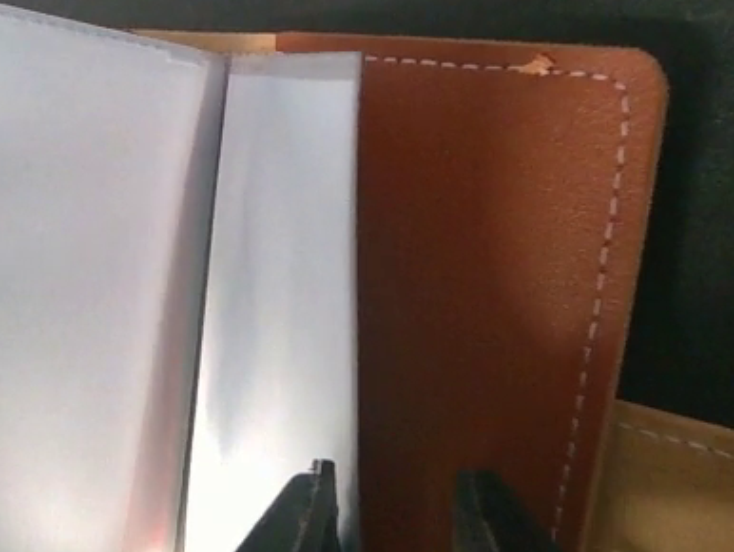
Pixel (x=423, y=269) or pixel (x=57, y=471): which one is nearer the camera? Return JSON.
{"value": "pixel (x=423, y=269)"}
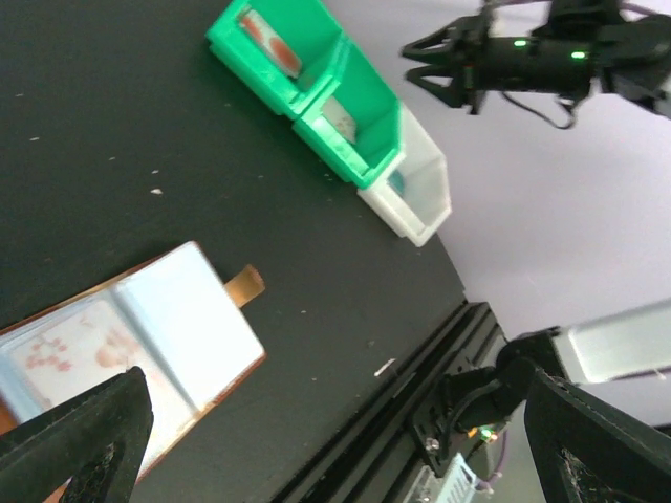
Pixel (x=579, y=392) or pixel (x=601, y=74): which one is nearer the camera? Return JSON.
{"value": "pixel (x=579, y=392)"}
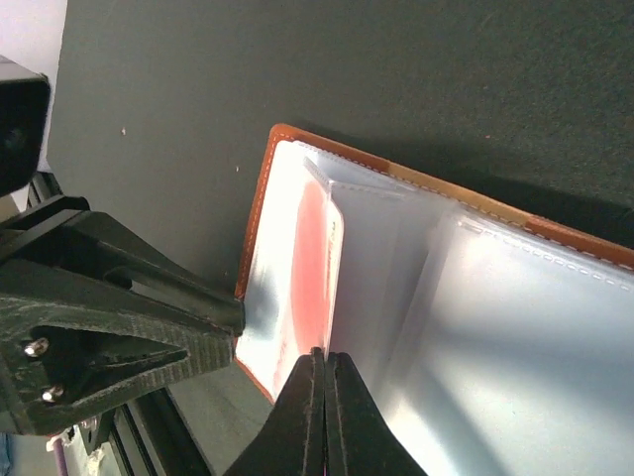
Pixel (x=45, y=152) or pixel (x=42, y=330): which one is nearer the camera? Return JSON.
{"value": "pixel (x=42, y=330)"}
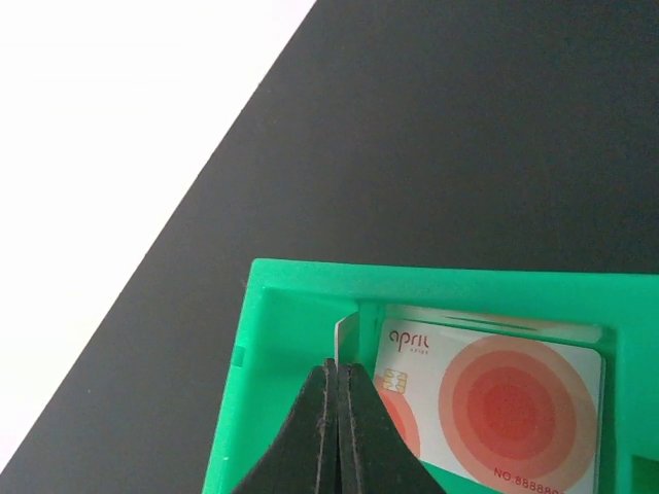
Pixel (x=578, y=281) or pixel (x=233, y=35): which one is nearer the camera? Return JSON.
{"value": "pixel (x=578, y=281)"}
